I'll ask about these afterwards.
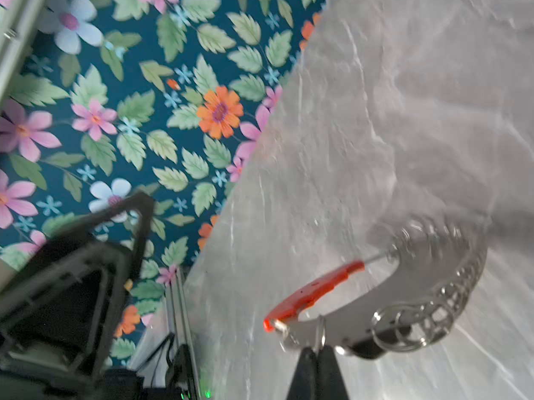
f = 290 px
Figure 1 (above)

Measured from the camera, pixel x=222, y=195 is 29 in away.
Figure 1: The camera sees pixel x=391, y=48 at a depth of 14 in.
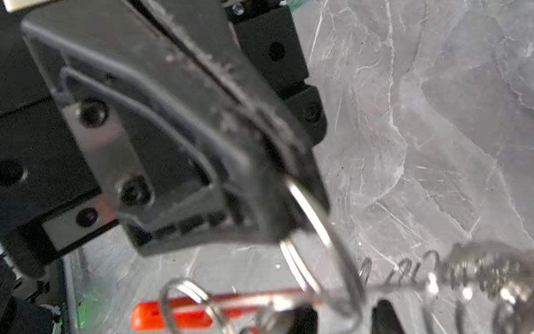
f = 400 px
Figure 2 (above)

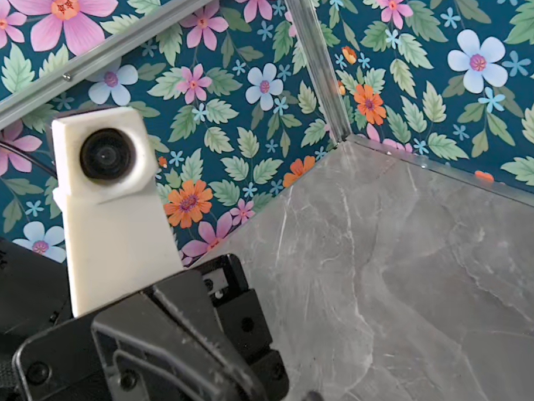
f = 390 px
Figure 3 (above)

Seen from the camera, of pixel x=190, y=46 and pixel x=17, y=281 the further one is pixel x=190, y=46.
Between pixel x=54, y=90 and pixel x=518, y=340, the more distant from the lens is pixel x=54, y=90.
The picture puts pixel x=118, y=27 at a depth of 25 in.
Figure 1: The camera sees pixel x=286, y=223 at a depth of 17 in.
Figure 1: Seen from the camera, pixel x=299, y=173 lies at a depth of 17 in.
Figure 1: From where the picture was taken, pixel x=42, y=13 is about 20 in away.
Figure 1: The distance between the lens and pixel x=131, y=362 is 31 in.
